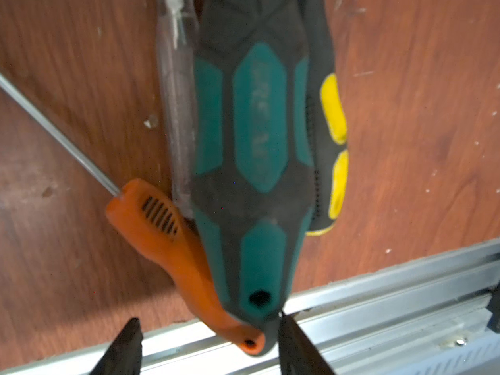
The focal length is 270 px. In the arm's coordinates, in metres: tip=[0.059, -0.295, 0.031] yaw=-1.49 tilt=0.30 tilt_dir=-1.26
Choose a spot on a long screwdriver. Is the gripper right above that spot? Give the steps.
Long screwdriver: at (143, 214)
Where the gripper would land: (195, 281)
Offset right in the picture ≈ -0.019 m
Offset up in the picture ≈ 0.041 m
Picture right, in the arm's axes = (cos(yaw), sin(yaw)) = (cos(-1.49), sin(-1.49)) = (0.081, -0.997)
Picture up, in the arm's axes = (-sin(yaw), cos(yaw)) = (0.997, 0.081)
Move = offset right * picture right + offset up * picture up = -0.019 * (0.081, -0.997) + 0.041 * (0.997, 0.081) = (0.039, 0.022) m
Target = tip + move = (0.059, -0.295) + (0.039, 0.022) = (0.098, -0.273) m
Length of the move = sqrt(0.039^2 + 0.022^2) = 0.045 m
Lined up (within 0.02 m)? 0.045 >= 0.02, so no
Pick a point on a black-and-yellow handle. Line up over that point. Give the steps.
Black-and-yellow handle: at (325, 118)
Where the gripper would land: (195, 281)
Offset right in the picture ≈ 0.032 m
Offset up in the picture ≈ 0.068 m
Picture right, in the arm's axes = (cos(yaw), sin(yaw)) = (cos(-1.49), sin(-1.49)) = (0.081, -0.997)
Picture up, in the arm's axes = (-sin(yaw), cos(yaw)) = (0.997, 0.081)
Move = offset right * picture right + offset up * picture up = 0.032 * (0.081, -0.997) + 0.068 * (0.997, 0.081) = (0.070, -0.026) m
Target = tip + move = (0.059, -0.295) + (0.070, -0.026) = (0.129, -0.321) m
Length of the move = sqrt(0.070^2 + (-0.026)^2) = 0.075 m
Lined up already (within 0.02 m)? 0.075 >= 0.02, so no
